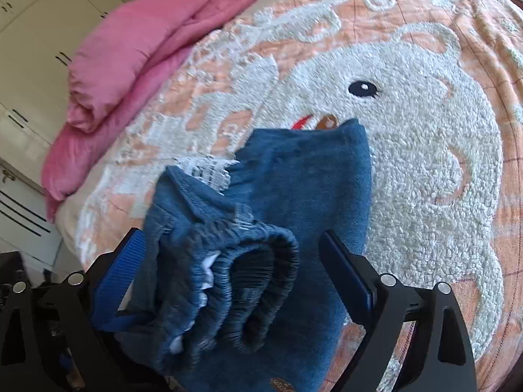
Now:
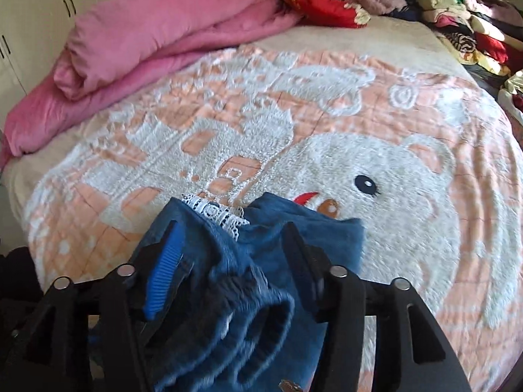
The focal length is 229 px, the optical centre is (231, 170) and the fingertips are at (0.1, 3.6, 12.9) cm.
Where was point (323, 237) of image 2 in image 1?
[317, 149]
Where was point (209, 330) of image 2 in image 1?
[190, 280]
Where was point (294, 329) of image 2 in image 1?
[308, 267]
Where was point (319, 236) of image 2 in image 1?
[312, 150]
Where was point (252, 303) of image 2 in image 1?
[229, 240]
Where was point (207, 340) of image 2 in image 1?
[193, 293]
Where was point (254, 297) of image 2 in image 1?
[231, 232]
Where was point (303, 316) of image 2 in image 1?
[315, 247]
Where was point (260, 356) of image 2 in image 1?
[265, 308]
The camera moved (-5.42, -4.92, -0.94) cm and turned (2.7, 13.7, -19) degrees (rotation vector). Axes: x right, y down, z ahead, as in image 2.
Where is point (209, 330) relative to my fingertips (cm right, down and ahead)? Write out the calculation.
In image 1: (190, 280)
Lens distortion: large, but it has little effect on this depth
Corrected for the turn = (190, 280) rotated by (-2.7, -13.7, 19) degrees = (88, 273)
Shift in x = 88 - 209 = -121 px
Pixels from centre = 88 - 231 = -143 px
Depth = (focal length · move right - pixels from centre · move ahead) / shift = (229 · (-5.42) - (-143) · (-0.94)) / (-121) = (-1241.18 - 134.42) / (-121) = -1375.6 / (-121) = 11.4 cm
Right of the camera ≈ -1.3 cm
Down from the camera ≈ 9.7 cm
From the fingertips = (right, down, depth) - fingertips = (-1.3, 9.7, 11.4) - (0.1, 3.6, 12.9) = (-1.4, 6.1, -1.5) cm
Between the fingers? no
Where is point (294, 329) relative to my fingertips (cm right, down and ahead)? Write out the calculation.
In image 1: (308, 267)
Lens distortion: too large to triangulate
Depth ≈ 13.8 cm
Right of the camera ≈ 4.8 cm
Down from the camera ≈ 12.1 cm
From the fingertips = (right, down, depth) - fingertips = (4.8, 12.1, 13.8) - (0.1, 3.6, 12.9) = (4.7, 8.5, 0.9) cm
Between the fingers? no
